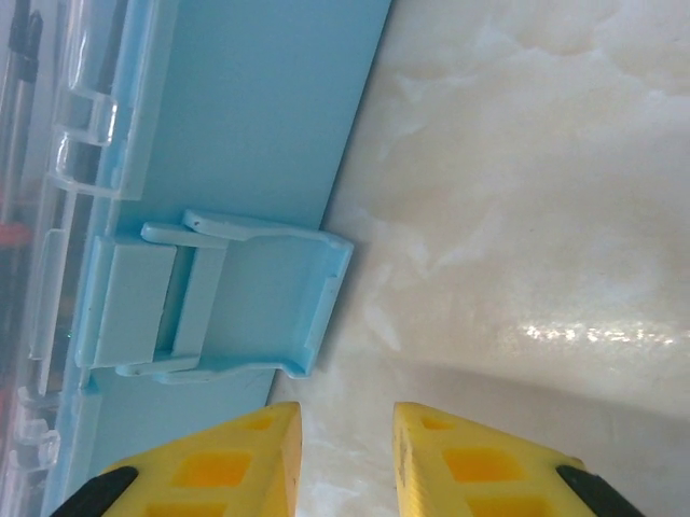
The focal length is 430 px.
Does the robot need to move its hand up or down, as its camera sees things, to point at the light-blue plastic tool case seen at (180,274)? up
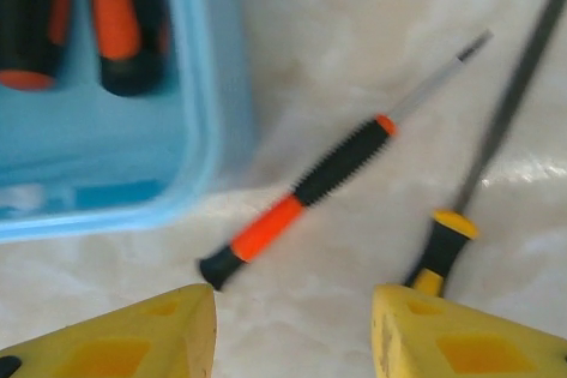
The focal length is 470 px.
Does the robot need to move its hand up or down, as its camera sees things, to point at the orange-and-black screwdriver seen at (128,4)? up
